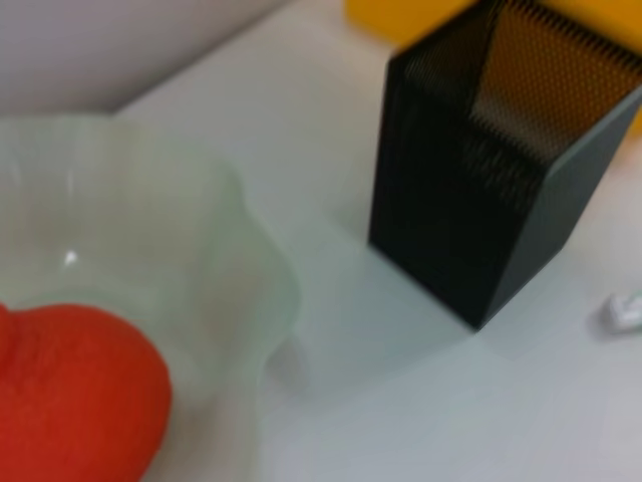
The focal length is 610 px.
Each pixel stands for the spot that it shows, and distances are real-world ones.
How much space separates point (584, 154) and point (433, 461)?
0.137 metres

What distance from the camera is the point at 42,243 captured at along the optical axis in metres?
0.305

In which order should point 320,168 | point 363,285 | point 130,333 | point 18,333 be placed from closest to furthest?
point 18,333
point 130,333
point 363,285
point 320,168

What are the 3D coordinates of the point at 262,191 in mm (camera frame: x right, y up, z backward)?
(-30, 30, -346)

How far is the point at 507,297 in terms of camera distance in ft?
0.966

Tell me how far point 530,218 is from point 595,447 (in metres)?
0.111

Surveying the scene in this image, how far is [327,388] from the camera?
276 mm

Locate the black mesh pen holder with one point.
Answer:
(492, 151)

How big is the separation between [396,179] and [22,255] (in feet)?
0.610

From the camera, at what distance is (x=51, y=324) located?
0.724 feet

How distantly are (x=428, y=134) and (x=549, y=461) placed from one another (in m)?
0.147

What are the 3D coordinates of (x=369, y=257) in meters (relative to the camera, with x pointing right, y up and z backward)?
(0.029, -0.007, -0.321)

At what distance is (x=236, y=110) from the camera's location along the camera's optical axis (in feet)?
1.270

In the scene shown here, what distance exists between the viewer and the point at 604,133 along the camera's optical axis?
227 millimetres

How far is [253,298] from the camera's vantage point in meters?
0.276

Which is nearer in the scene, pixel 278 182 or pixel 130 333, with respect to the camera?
pixel 130 333

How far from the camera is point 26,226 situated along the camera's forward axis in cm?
29.9

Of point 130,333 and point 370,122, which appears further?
point 370,122
